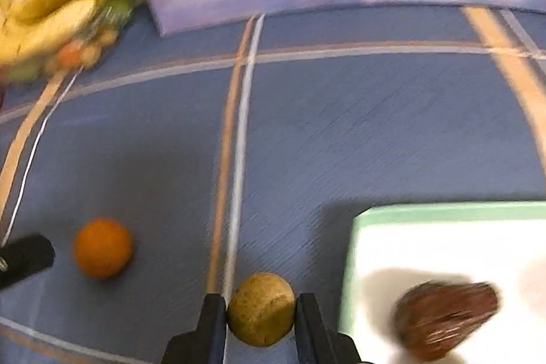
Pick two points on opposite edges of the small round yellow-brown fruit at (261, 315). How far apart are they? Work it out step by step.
Physical span: about 2.5 cm
Endpoints: (261, 272), (261, 347)
Span in the image = 347 - 272 = 75 px
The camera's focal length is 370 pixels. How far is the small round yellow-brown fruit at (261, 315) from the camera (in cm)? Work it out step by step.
Depth = focal length * physical span / span in the image = 370 * 2.5 / 75 = 12.3 cm
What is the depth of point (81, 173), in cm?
25.8
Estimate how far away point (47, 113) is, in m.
0.319
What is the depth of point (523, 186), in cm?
16.7
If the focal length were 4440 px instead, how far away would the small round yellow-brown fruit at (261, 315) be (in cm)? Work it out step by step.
Depth = focal length * physical span / span in the image = 4440 * 2.5 / 75 = 148.0 cm
